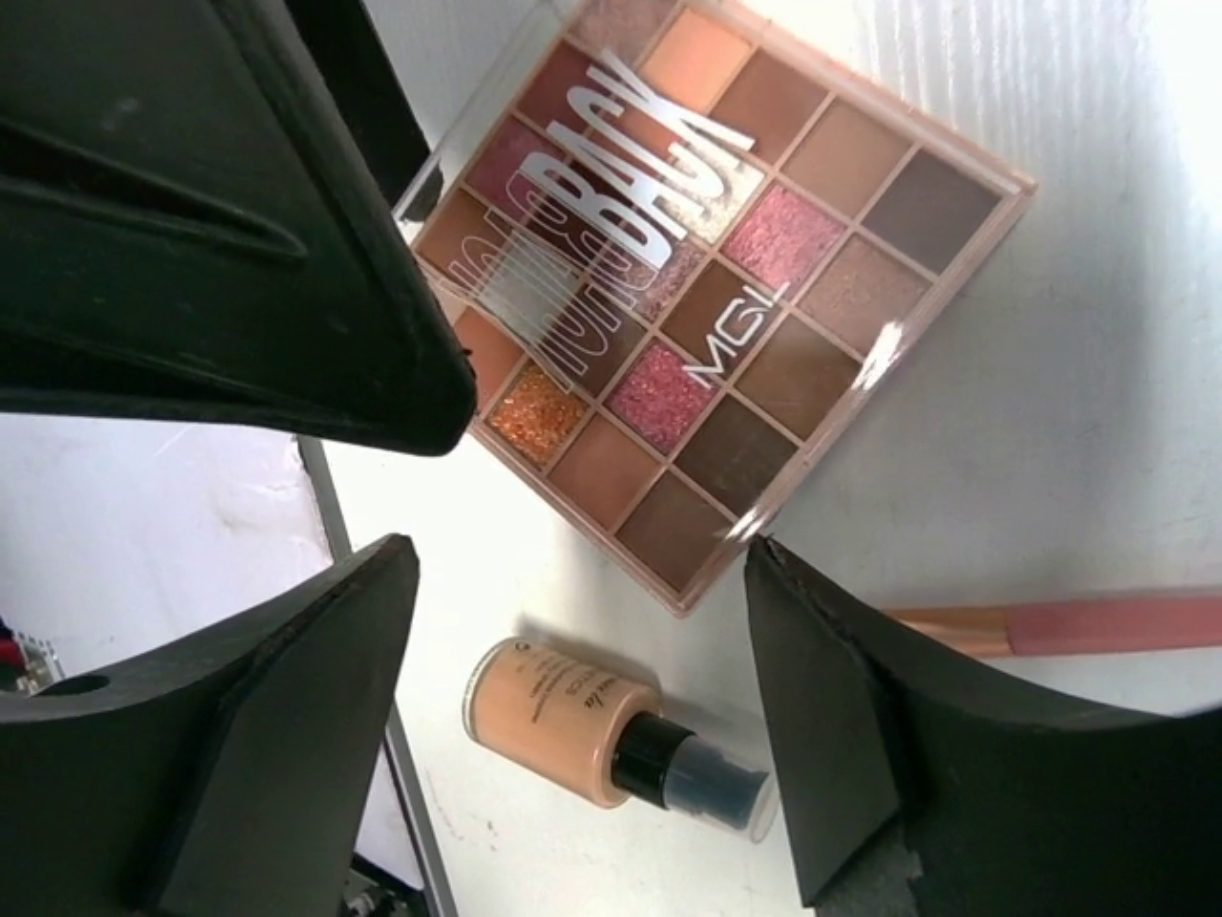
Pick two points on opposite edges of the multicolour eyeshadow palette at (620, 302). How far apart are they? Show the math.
Real size ≈ 10.3 cm
Edge pixels: (497, 453), (824, 57)
Size in the image = √((824 - 497)² + (453 - 57)²) = 514 px
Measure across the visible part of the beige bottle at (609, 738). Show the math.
Real size ≈ 9.6 cm
Edge pixels: (476, 671), (771, 819)
Size in the image = √((771 - 476)² + (819 - 671)²) = 330 px
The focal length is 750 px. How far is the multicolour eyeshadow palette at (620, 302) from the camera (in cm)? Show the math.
Distance = focal length · real size / size in the image = 750 · 10.3 / 514 = 15.0 cm
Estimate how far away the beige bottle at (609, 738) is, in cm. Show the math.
Distance = focal length · real size / size in the image = 750 · 9.6 / 330 = 21.8 cm
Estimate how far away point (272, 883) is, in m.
0.09
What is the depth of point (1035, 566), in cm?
15.5
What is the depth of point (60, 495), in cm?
50.5
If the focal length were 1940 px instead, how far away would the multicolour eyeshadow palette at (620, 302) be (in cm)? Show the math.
Distance = focal length · real size / size in the image = 1940 · 10.3 / 514 = 38.9 cm
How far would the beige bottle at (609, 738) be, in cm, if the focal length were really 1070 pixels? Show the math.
Distance = focal length · real size / size in the image = 1070 · 9.6 / 330 = 31.1 cm
